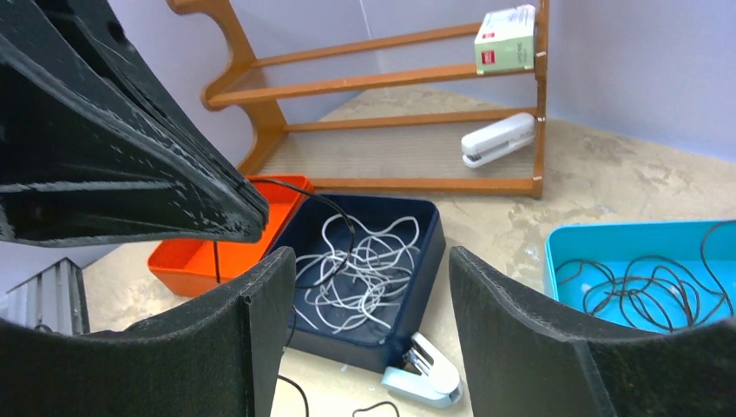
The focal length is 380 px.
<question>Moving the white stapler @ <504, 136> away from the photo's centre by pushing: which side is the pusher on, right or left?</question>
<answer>left</answer>
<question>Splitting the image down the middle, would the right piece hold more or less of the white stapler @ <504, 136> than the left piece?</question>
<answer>more</answer>
